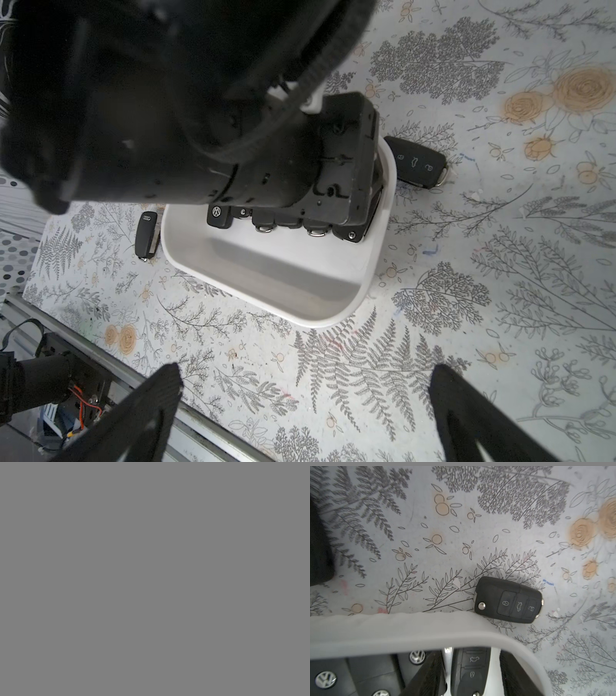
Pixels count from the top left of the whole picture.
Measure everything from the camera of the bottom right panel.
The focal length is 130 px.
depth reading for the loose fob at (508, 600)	11.2 centimetres.
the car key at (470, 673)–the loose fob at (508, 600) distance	7.0 centimetres.
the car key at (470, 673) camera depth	11.6 centimetres.
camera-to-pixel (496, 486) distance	11.4 centimetres.
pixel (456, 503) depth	11.2 centimetres.
